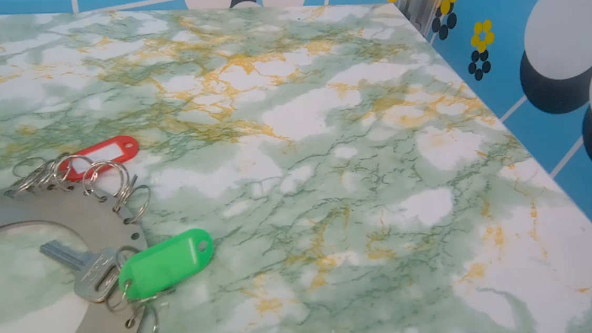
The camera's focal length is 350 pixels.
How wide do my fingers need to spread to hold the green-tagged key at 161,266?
2.1 centimeters
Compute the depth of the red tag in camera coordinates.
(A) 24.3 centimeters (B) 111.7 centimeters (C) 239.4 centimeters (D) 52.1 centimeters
(A) 24.3 centimeters
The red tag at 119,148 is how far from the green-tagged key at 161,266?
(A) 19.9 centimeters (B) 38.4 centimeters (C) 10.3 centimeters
(C) 10.3 centimeters
